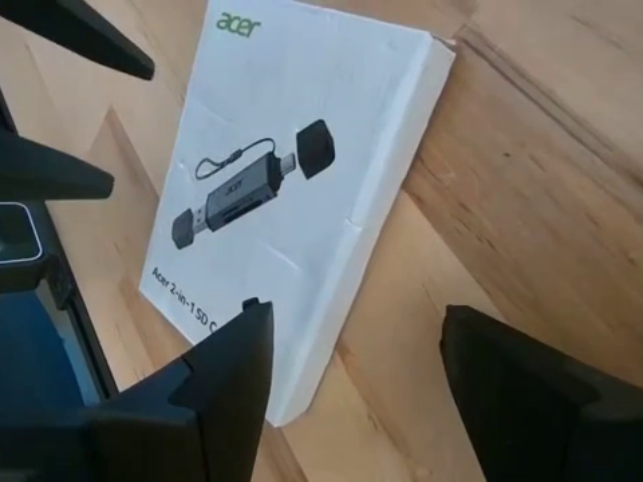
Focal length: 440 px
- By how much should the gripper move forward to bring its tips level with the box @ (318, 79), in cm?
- Something like 3.0 cm.
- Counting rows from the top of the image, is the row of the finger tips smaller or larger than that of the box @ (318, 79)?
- The row number is larger for the finger tips.
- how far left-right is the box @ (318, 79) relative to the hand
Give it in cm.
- For the box @ (318, 79): 1.1 cm to the left.
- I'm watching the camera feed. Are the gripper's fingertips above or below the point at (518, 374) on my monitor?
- In the photo, the gripper's fingertips are above the point at (518, 374).
